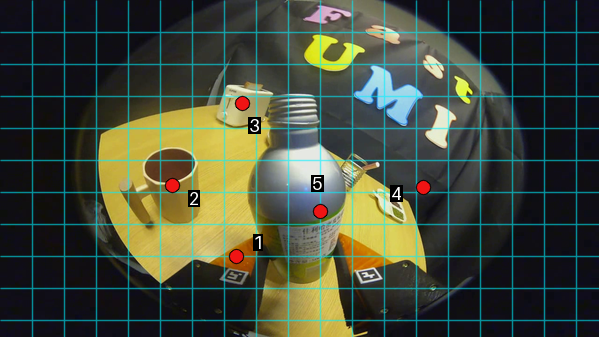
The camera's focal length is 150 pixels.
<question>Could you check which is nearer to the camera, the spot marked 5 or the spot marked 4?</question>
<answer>Closer: the spot marked 5</answer>
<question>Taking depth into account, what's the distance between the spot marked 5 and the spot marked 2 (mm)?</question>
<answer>It's about 175mm.</answer>
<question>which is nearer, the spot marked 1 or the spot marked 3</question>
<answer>The spot marked 1 is nearer the lens.</answer>
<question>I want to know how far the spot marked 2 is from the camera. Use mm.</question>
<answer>133mm or so.</answer>
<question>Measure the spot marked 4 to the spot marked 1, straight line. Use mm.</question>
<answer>Around 920mm, point to point.</answer>
